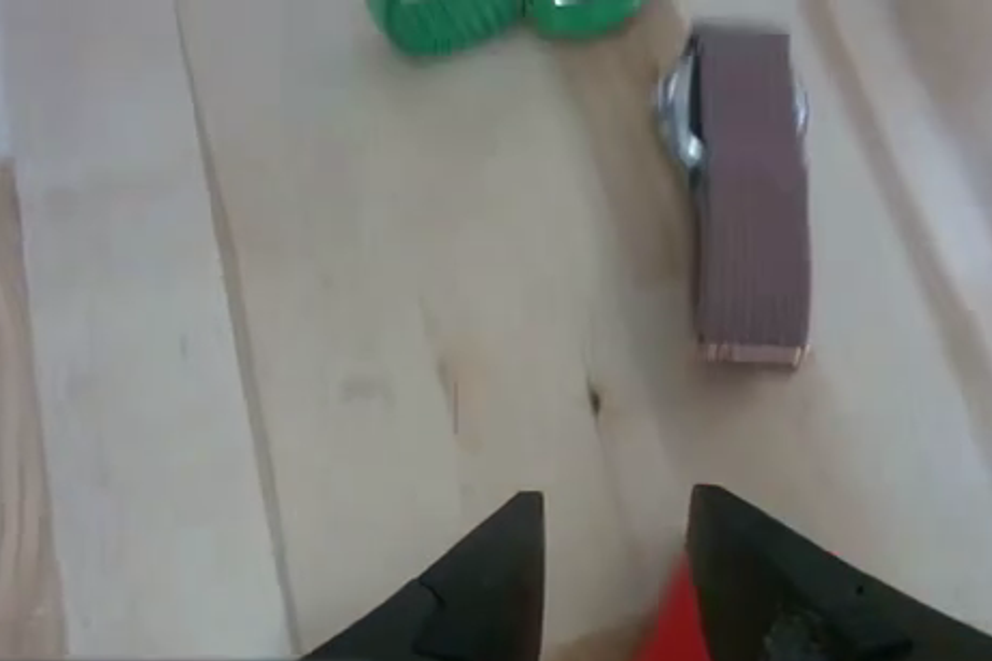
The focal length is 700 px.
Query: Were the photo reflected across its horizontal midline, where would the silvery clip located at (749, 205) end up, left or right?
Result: right
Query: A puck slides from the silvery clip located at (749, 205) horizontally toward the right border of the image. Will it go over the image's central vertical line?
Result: no
